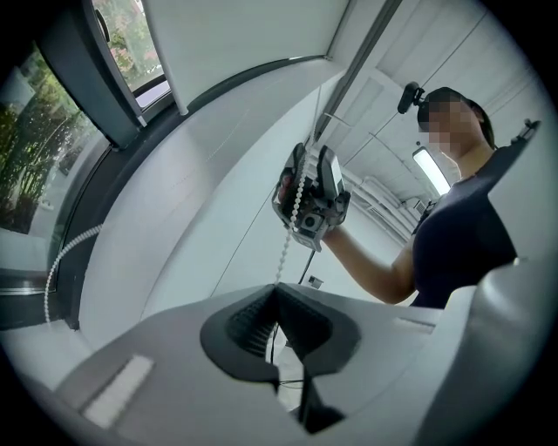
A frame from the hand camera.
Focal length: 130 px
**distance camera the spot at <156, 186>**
Approximately 22.4 cm

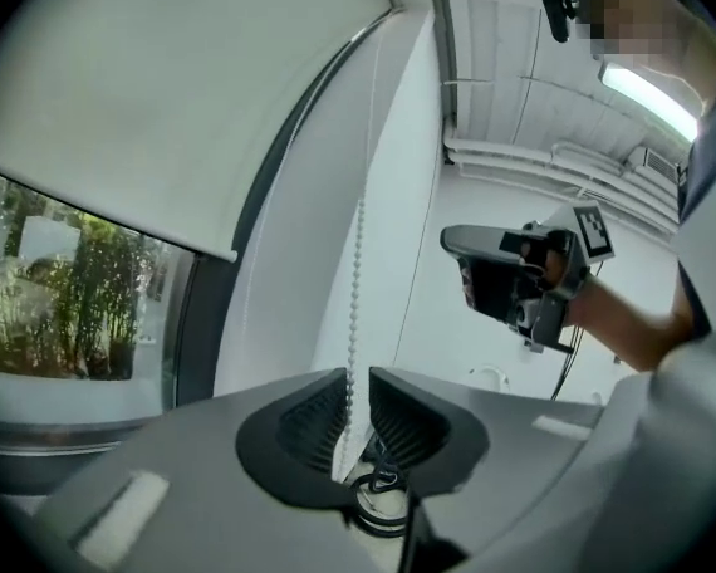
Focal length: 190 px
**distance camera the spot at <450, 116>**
Approximately 127.5 cm

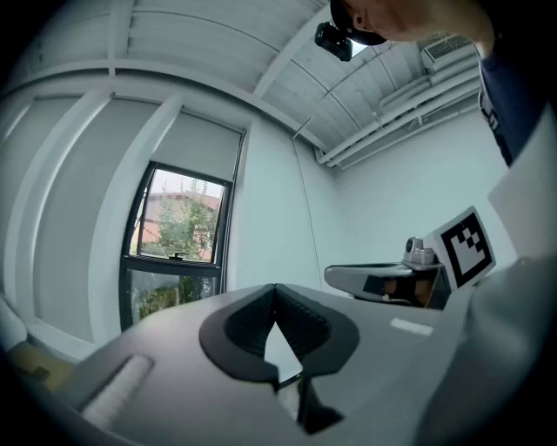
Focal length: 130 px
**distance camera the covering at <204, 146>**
Approximately 104.8 cm

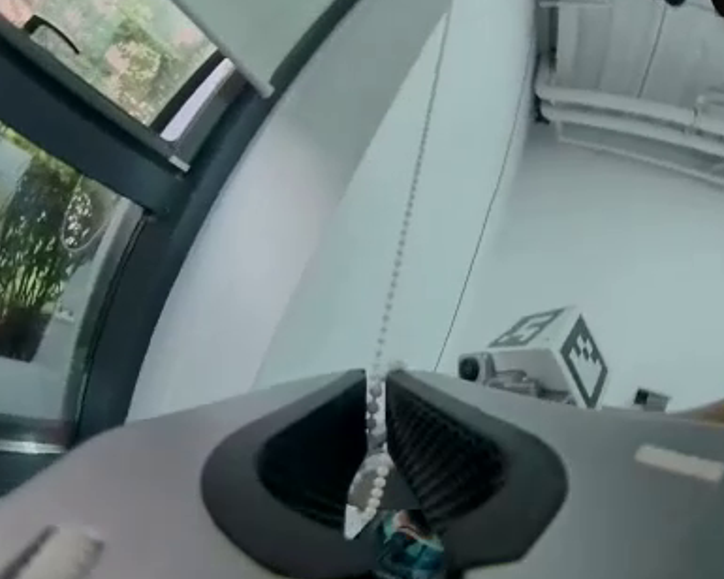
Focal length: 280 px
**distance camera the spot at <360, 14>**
Approximately 37.4 cm

